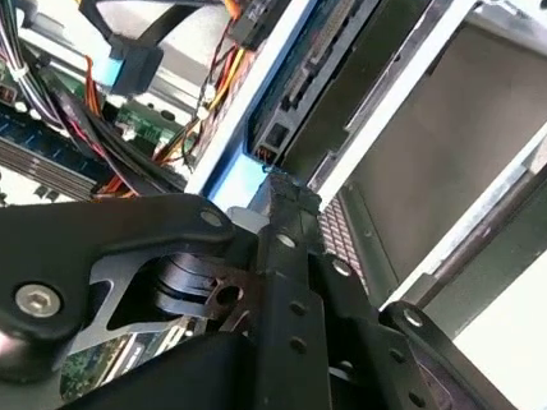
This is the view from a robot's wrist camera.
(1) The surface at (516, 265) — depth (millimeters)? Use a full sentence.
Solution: Relative to the camera, the surface at (516, 265) sits at a depth of 164 mm.
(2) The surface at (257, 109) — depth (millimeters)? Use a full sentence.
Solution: Relative to the camera, the surface at (257, 109) sits at a depth of 170 mm.
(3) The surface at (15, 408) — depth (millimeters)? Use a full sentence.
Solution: Relative to the camera, the surface at (15, 408) sits at a depth of 64 mm.
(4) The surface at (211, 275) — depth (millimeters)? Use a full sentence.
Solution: Relative to the camera, the surface at (211, 275) sits at a depth of 110 mm.
